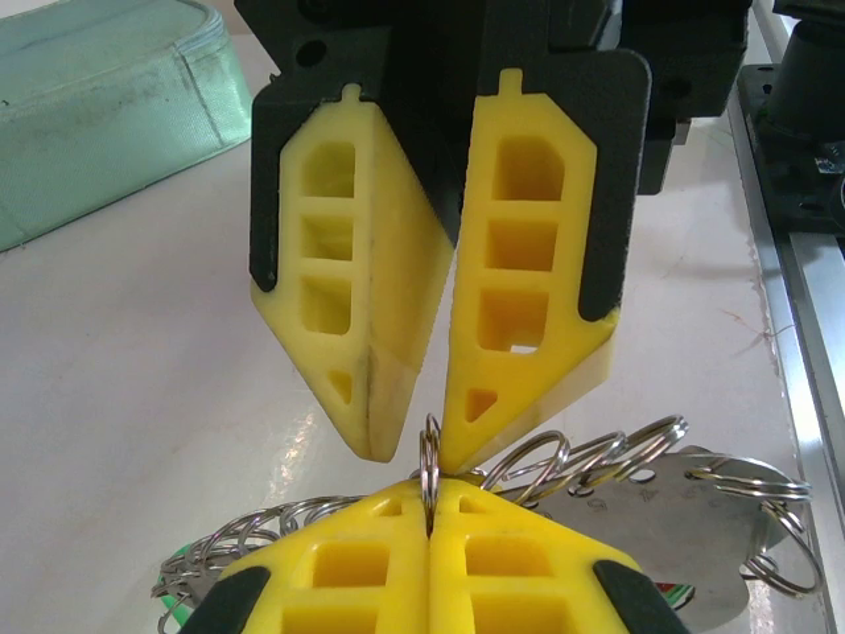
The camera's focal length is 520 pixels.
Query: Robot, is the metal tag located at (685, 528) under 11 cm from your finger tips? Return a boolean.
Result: True
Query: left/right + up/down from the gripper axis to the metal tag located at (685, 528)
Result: Right 5.7 cm; down 2.1 cm
